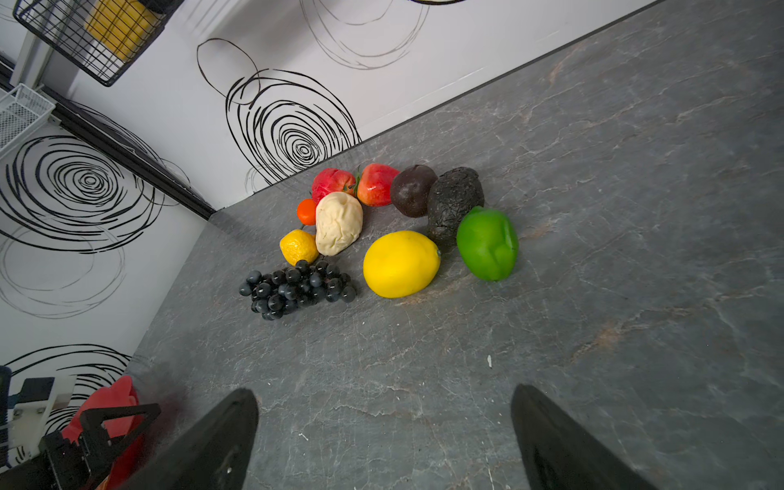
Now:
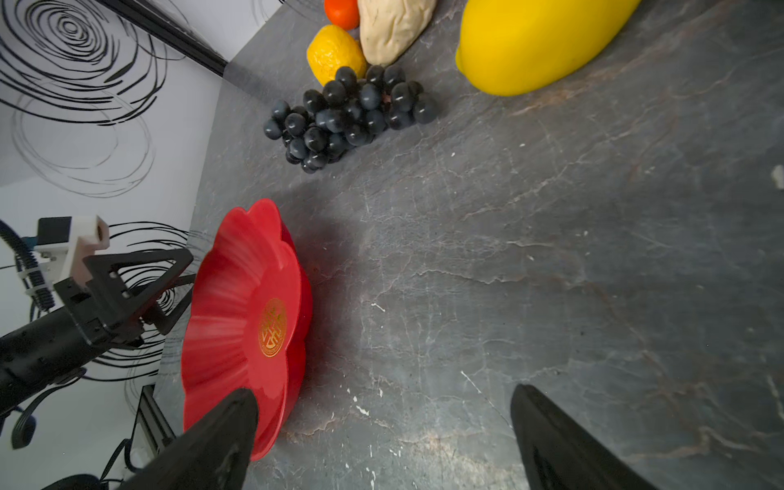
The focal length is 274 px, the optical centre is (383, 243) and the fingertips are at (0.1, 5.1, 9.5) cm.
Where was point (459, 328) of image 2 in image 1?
[356, 451]
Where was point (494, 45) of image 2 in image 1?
[377, 278]
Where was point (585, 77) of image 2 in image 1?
[426, 293]
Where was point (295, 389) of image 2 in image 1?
out of view
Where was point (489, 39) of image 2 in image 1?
[374, 274]
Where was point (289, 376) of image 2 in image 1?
out of view
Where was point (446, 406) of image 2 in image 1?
out of view
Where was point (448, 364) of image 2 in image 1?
[346, 482]
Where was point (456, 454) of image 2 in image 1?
out of view
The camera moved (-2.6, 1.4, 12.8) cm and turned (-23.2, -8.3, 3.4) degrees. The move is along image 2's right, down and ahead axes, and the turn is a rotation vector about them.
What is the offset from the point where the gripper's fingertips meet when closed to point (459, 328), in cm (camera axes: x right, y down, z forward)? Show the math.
In image 1: (356, 451)
Lens distortion: small
Without the rotation = (356, 451) rotated by (23.2, 8.3, -3.4) degrees = (405, 311)
Disparity in x = 405 - 459 = -54 px
Pixels from centre = 405 - 383 = 22 px
Depth = (focal length · move right - pixels from centre · move ahead) / disparity = (274 · (-2.6) - 22 · 12.8) / (-54) = (-712.4 - 281.6) / (-54) = -994 / (-54) = 18.4 cm
Right of the camera ≈ 5.1 cm
Down from the camera ≈ 5.3 cm
Offset = (right, down, depth) - fingertips = (5.1, 5.3, 18.4) - (0.1, 5.1, 9.5) = (5.0, 0.2, 8.9) cm
Would closing now pinch that exact spot? no
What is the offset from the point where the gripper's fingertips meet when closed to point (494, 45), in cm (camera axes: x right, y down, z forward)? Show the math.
In image 1: (377, 278)
Lens distortion: small, but non-square pixels can throw off triangulation
Estimated depth ≈ 14.0 cm
Right of the camera ≈ 5.7 cm
Down from the camera ≈ -9.5 cm
Offset = (right, down, depth) - fingertips = (5.7, -9.5, 14.0) - (0.1, 5.1, 9.5) = (5.6, -14.6, 4.5) cm
Would closing now pinch that exact spot? no
